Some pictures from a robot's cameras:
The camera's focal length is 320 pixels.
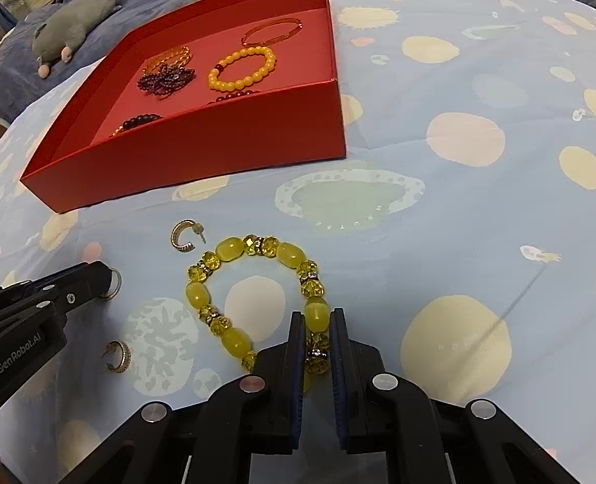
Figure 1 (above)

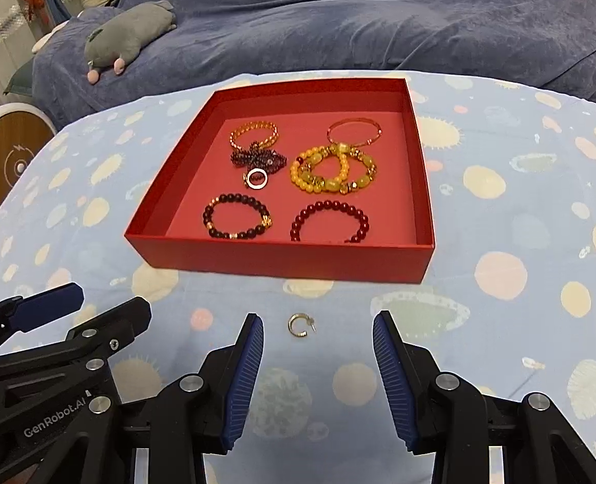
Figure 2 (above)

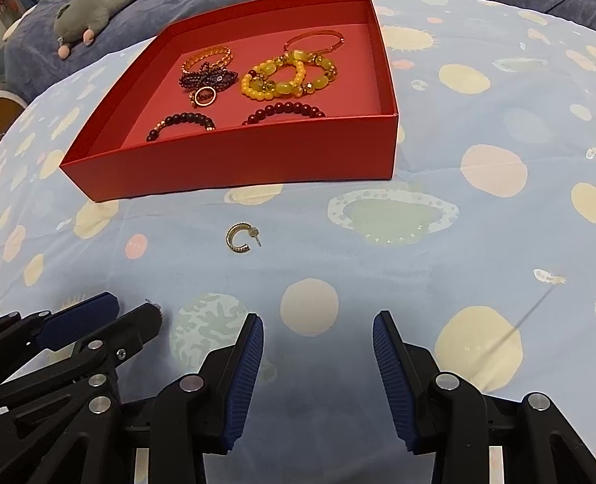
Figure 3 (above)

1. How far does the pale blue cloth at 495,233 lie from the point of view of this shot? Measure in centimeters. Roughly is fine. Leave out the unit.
15
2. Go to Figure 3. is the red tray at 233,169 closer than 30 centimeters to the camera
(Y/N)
Y
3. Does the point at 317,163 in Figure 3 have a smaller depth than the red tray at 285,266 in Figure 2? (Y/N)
Y
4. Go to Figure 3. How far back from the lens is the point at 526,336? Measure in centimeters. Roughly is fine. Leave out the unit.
12
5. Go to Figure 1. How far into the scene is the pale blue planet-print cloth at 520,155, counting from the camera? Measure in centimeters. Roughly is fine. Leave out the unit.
14
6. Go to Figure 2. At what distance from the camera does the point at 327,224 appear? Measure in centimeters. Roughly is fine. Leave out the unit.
27
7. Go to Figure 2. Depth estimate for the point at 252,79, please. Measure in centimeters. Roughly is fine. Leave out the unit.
48
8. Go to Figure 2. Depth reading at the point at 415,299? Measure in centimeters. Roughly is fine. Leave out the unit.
22
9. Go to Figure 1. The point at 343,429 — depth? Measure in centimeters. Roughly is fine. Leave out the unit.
7
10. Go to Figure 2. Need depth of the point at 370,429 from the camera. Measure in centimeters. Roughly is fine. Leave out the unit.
17
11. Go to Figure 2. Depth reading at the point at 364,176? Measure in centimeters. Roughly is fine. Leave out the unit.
29
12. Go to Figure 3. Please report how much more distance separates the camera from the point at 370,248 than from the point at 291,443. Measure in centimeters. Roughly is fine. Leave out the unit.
4
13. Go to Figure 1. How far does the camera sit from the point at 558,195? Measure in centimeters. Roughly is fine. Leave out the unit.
12
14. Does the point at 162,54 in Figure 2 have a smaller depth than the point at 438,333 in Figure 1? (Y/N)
N
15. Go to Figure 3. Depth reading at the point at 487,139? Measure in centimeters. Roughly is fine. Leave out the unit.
18
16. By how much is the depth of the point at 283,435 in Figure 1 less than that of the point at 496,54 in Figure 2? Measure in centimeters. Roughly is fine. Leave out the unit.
59
